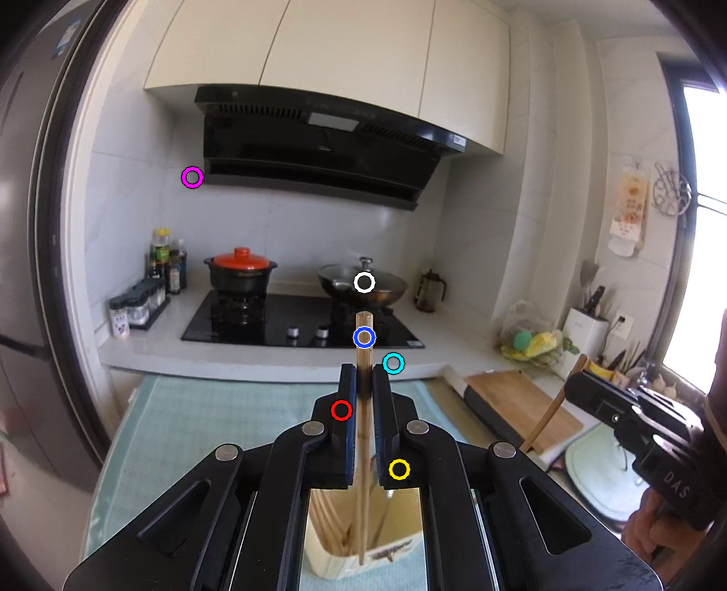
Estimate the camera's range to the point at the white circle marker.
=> 89.1 cm
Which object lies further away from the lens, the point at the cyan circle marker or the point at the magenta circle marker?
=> the point at the magenta circle marker
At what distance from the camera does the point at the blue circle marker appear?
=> 13.2 cm
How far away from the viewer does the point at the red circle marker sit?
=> 8.7 cm
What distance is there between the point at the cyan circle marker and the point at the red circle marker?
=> 70.6 cm
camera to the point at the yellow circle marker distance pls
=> 6.3 cm
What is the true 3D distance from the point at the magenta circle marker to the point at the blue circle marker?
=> 115.0 cm
